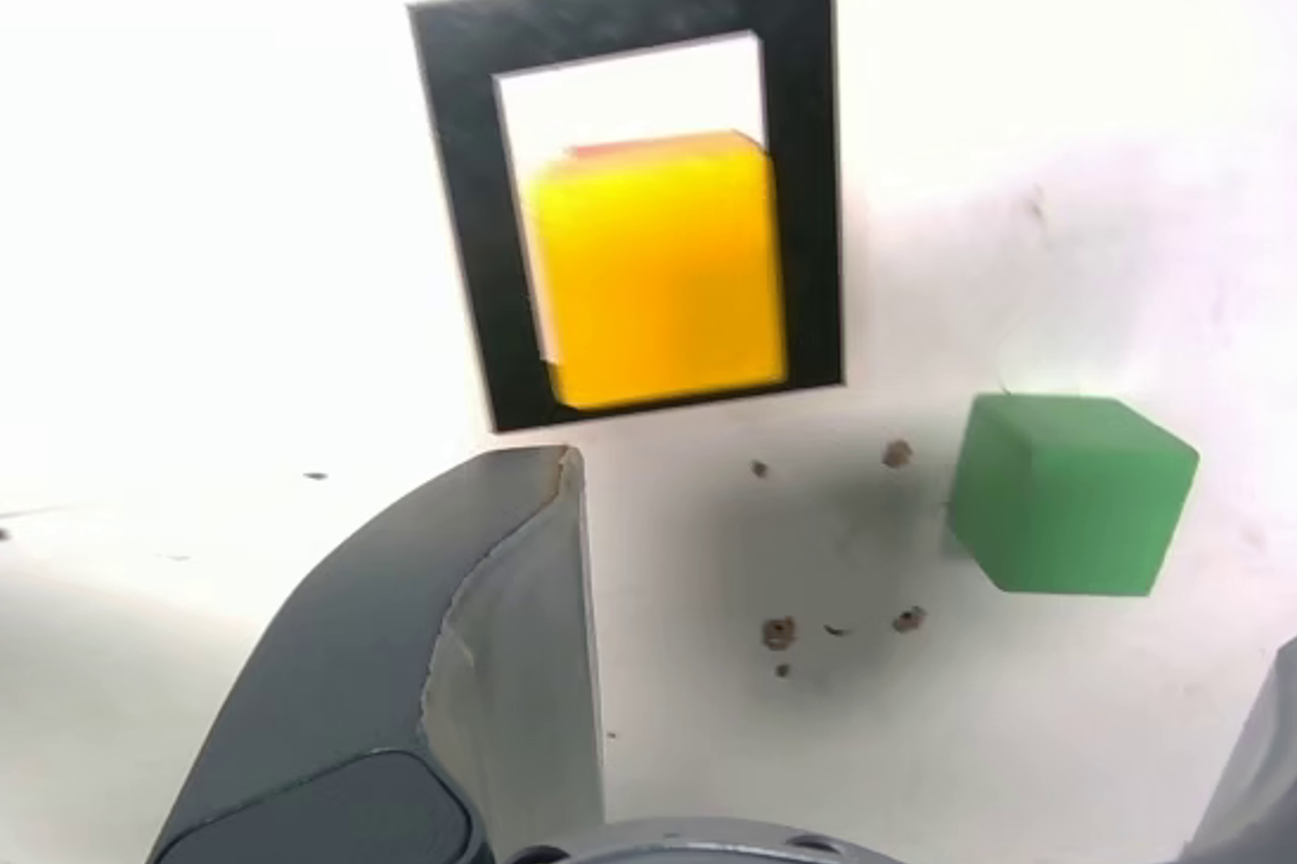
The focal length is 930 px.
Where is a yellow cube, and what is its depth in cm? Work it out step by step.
Pixel: (654, 242)
Edges: (540, 285), (777, 254)
Size in pixels = √((777 - 540)² + (285 - 254)²) = 239 px
Real size ≈ 4.1 cm
Distance = focal length · real size / size in pixels = 930 · 4.1 / 239 = 16.0 cm
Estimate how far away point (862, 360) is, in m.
0.25
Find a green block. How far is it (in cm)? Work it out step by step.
Pixel: (1068, 493)
Edges: (955, 488), (1185, 501)
Size in pixels = √((1185 - 955)² + (501 - 488)²) = 230 px
Real size ≈ 5.5 cm
Distance = focal length · real size / size in pixels = 930 · 5.5 / 230 = 22.2 cm
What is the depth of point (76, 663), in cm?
29.7
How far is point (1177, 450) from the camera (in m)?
0.21
